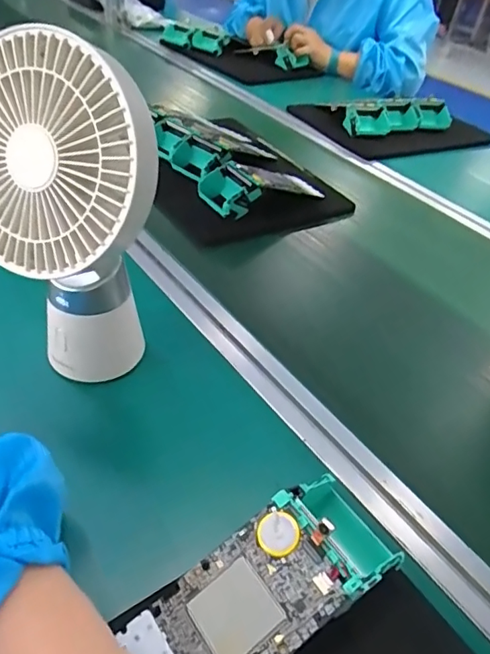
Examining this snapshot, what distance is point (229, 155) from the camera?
0.68 m

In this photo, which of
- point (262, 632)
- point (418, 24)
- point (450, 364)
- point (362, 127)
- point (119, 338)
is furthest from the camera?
point (418, 24)

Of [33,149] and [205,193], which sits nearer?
[33,149]

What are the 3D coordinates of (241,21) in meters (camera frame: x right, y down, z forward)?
(-0.008, -0.798, 1.338)

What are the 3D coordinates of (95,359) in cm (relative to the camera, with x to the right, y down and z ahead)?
(-12.4, 2.7, 42.4)

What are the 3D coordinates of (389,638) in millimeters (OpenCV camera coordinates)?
(84, 181, 299)

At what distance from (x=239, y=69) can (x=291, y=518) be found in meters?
1.11

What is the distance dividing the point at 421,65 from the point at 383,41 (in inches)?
4.05

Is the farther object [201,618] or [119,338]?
[119,338]

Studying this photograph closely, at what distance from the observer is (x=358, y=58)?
1.13 m

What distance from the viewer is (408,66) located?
3.730ft

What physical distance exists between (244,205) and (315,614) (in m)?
0.48

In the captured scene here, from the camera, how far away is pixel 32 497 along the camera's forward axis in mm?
287

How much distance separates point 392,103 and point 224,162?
1.394 feet

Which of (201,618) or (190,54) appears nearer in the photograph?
(201,618)

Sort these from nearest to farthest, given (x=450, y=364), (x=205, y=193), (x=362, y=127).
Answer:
(x=205, y=193), (x=450, y=364), (x=362, y=127)

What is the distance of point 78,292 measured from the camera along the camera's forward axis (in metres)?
0.39

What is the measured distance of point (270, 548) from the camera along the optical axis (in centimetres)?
29.5

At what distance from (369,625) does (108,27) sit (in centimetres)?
144.0

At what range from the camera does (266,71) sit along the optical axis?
3.762 feet

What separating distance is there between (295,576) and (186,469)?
29.0 centimetres

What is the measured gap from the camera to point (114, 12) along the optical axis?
127.1 cm

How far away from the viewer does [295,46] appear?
3.767 ft
